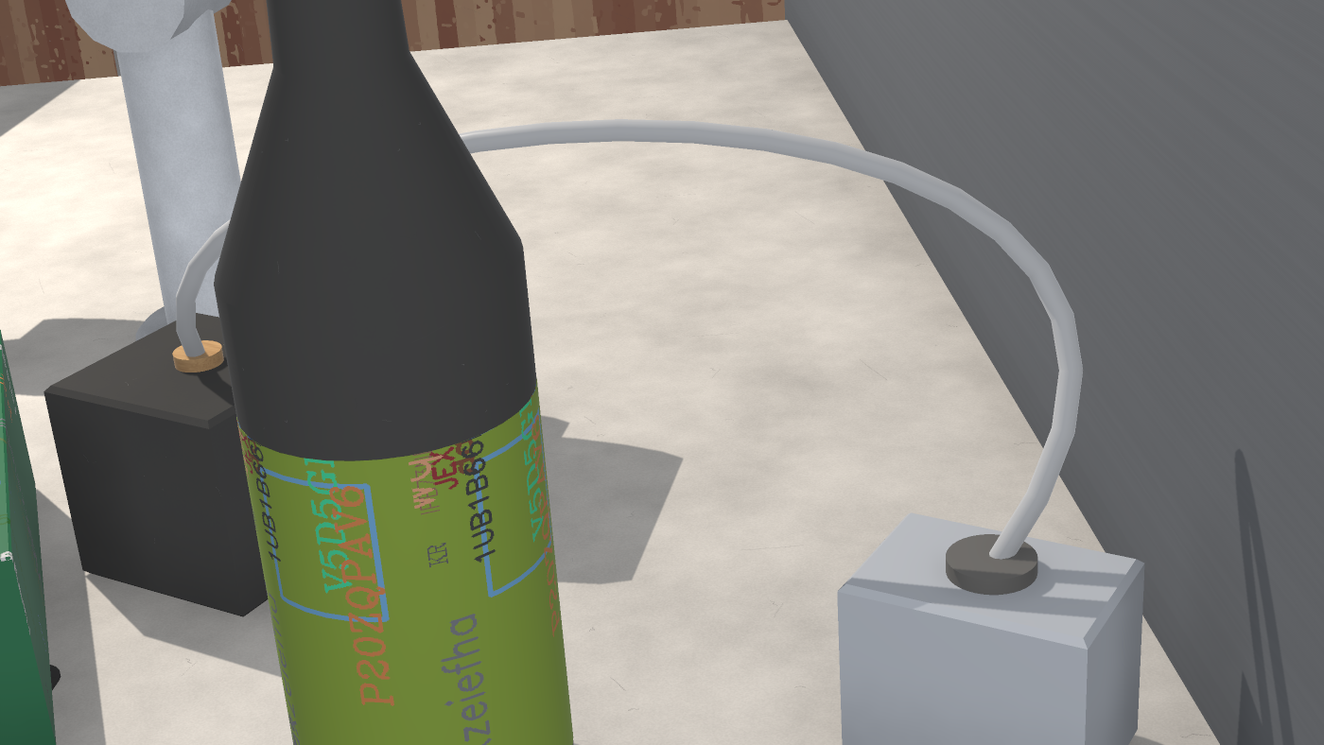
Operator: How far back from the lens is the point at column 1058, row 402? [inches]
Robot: 21.7 inches
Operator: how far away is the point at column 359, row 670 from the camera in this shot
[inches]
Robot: 18.7 inches
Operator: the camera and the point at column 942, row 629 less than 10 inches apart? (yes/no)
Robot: no
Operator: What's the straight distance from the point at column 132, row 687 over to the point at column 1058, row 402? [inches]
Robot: 12.7 inches
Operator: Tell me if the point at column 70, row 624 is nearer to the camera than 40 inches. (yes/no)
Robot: yes
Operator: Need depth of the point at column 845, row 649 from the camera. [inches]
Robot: 22.1 inches
